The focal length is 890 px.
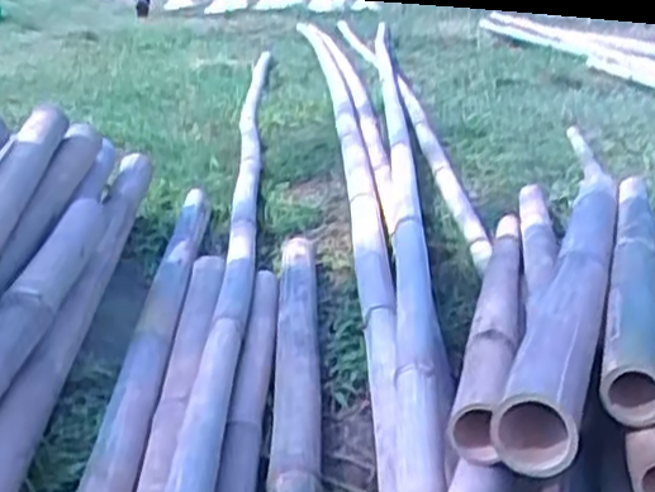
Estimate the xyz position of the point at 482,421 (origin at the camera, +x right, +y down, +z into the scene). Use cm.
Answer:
(13.7, 15.6, 79.2)

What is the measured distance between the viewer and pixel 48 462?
1101mm

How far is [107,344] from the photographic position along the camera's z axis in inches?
52.73

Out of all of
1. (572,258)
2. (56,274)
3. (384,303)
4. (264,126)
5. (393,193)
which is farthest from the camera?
(264,126)

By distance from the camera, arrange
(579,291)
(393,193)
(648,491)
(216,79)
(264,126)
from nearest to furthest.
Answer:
1. (648,491)
2. (579,291)
3. (393,193)
4. (264,126)
5. (216,79)

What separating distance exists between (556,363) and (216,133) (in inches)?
65.30

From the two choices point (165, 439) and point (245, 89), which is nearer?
point (165, 439)

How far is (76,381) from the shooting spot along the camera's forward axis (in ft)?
4.052

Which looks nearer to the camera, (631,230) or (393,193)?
(631,230)

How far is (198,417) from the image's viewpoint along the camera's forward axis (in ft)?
3.449

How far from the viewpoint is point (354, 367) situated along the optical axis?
1.333 metres

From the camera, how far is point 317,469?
3.596ft

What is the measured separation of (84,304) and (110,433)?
0.867 ft

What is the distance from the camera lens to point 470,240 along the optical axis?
165.7 centimetres

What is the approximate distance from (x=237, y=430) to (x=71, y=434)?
220 millimetres

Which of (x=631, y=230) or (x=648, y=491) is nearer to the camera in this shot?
(x=648, y=491)

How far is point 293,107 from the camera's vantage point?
238.3 cm

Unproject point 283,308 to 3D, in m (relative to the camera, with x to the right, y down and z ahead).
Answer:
(-0.071, 0.101, 1.430)

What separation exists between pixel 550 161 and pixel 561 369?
1.419 m

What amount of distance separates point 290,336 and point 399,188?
53.1cm

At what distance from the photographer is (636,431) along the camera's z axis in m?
0.800

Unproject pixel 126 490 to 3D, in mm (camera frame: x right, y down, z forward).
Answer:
(-231, 280, 1016)

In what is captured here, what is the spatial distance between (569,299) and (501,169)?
3.683 ft
